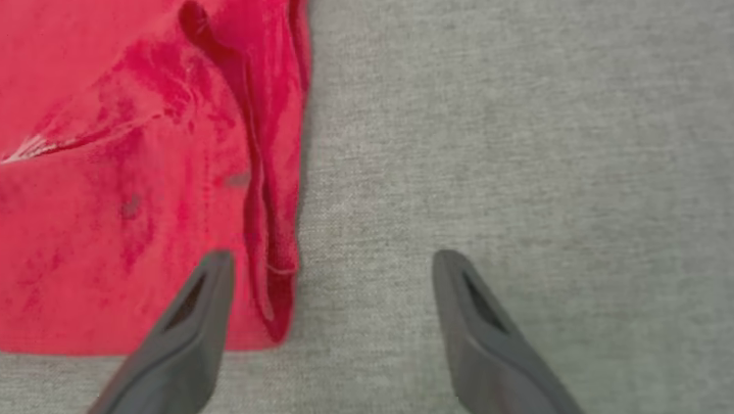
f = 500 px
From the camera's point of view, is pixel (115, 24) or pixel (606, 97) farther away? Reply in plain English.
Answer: Comparing pixel (115, 24) and pixel (606, 97), the more distant object is pixel (115, 24).
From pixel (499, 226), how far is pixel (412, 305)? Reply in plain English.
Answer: Pixel (499, 226) and pixel (412, 305) are 0.032 metres apart.
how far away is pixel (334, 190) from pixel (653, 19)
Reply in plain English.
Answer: A straight line from pixel (653, 19) to pixel (334, 190) would be 0.106 metres long.
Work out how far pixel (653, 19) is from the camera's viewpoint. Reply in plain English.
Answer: Pixel (653, 19) is at a depth of 0.155 metres.
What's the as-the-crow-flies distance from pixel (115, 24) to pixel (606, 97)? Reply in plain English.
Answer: Pixel (606, 97) lies at a distance from pixel (115, 24) of about 0.165 metres.
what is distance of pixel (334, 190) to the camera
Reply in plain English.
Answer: From the viewpoint of this photo, pixel (334, 190) is 0.147 metres away.
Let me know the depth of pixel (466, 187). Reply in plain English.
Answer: The camera is separated from pixel (466, 187) by 0.144 metres.
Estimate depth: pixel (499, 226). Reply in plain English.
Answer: Pixel (499, 226) is at a depth of 0.140 metres.
